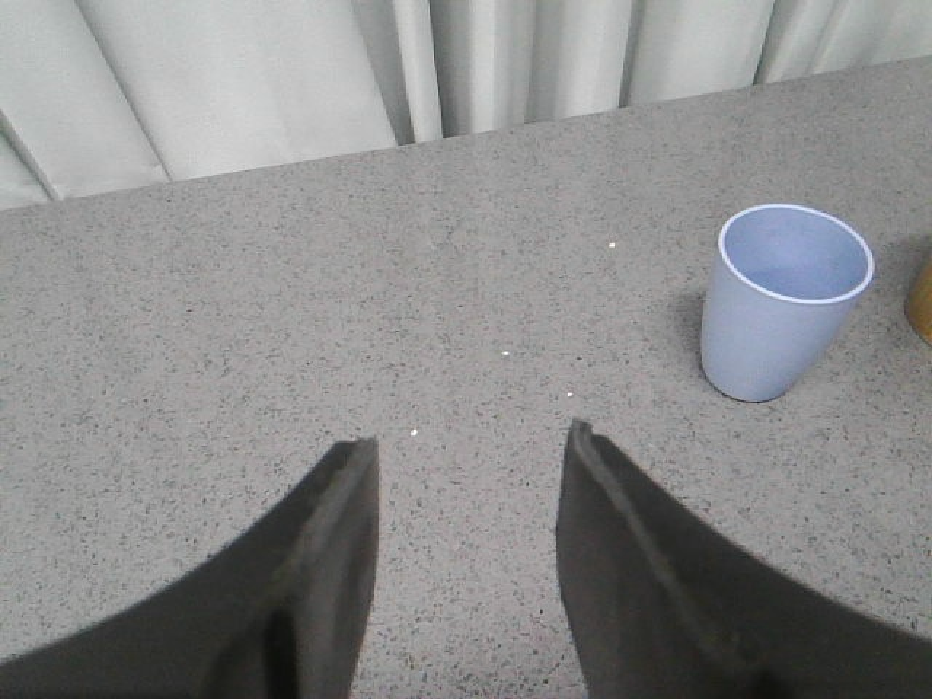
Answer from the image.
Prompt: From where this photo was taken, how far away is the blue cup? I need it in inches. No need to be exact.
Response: 14 inches

